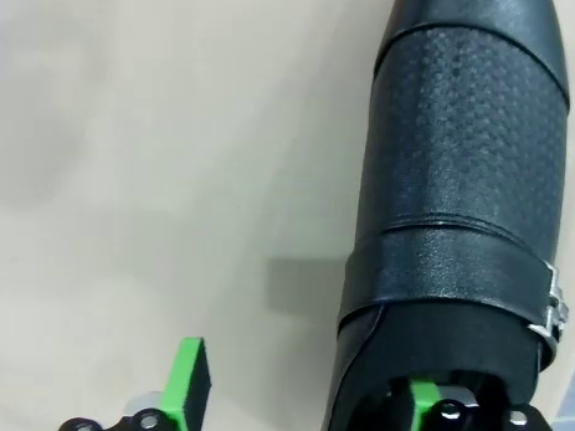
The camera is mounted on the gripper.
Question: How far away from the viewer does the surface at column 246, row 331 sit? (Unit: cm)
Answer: It's 22.3 cm away.

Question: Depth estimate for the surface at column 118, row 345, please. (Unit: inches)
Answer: Around 9.4 in.

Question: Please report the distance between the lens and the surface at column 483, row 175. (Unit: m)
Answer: 0.125 m or so.

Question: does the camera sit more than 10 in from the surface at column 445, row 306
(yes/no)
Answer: No

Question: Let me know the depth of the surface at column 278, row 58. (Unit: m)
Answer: 0.192 m or so.

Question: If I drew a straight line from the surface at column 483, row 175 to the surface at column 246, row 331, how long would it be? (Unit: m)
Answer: Straight line: 0.144 m.

